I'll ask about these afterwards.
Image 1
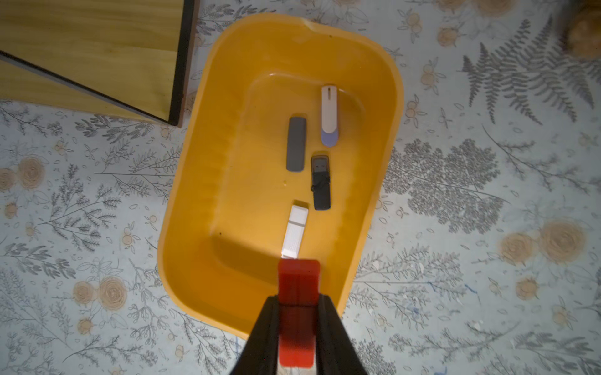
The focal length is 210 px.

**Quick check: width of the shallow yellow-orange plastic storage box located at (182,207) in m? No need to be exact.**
0.17 m

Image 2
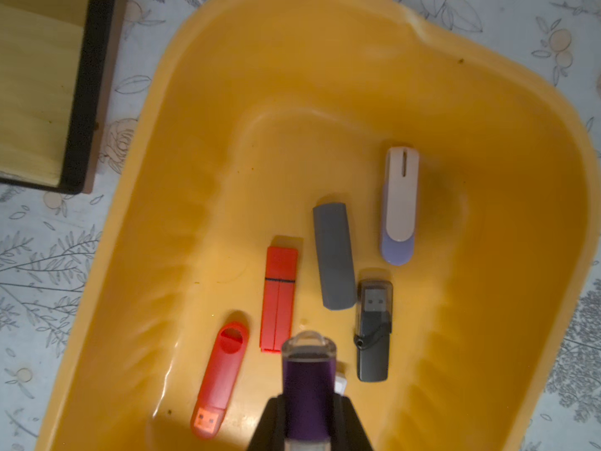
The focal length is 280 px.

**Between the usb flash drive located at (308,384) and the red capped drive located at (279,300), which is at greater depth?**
The red capped drive

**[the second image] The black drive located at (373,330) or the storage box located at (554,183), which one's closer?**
The storage box

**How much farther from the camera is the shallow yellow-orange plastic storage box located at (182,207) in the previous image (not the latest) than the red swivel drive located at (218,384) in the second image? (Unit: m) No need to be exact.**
0.04 m

